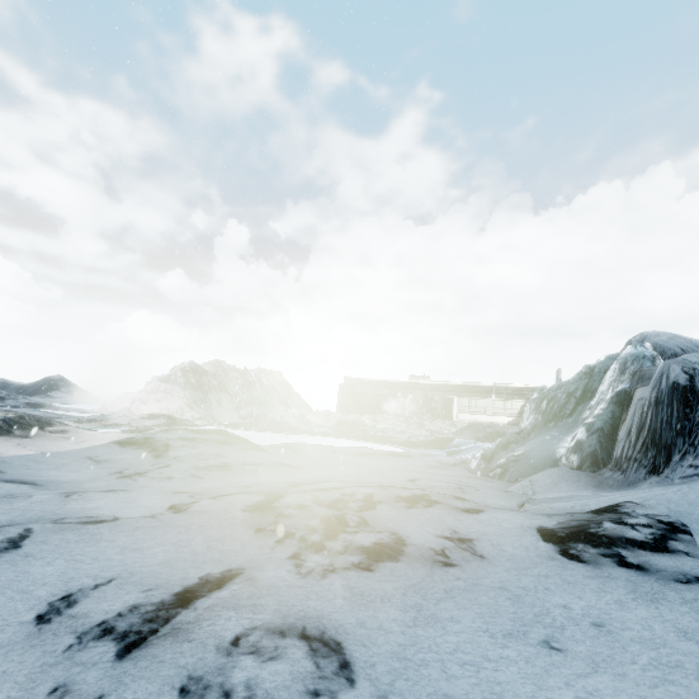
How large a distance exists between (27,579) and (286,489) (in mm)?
4249

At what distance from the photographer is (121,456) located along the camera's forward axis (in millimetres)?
10790

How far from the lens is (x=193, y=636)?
2.66m

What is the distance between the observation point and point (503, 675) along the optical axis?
2.63 m

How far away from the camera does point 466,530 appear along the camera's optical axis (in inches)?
208

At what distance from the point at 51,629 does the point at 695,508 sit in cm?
763

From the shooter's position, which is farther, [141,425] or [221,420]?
[221,420]

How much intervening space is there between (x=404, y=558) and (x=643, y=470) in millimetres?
6705

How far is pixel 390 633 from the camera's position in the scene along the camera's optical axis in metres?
2.97

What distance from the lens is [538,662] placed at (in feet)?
9.18

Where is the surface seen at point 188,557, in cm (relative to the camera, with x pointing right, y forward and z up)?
(-174, 419, -226)

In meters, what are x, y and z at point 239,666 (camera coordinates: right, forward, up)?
(-0.69, 2.39, -1.98)

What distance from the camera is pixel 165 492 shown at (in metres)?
6.94

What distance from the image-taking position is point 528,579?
4.11 m

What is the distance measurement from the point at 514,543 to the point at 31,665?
15.8 ft

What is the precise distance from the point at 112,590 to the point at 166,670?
1.41m

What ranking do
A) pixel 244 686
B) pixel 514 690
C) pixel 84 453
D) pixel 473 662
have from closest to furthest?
pixel 244 686
pixel 514 690
pixel 473 662
pixel 84 453

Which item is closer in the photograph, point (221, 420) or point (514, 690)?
point (514, 690)

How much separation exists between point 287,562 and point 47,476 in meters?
7.29

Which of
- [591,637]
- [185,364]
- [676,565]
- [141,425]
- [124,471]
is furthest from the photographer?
[185,364]

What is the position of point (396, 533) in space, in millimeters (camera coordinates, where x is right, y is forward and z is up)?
(559, 4828, -2252)

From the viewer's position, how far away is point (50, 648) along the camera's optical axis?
253 cm

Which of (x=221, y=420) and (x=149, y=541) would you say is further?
(x=221, y=420)
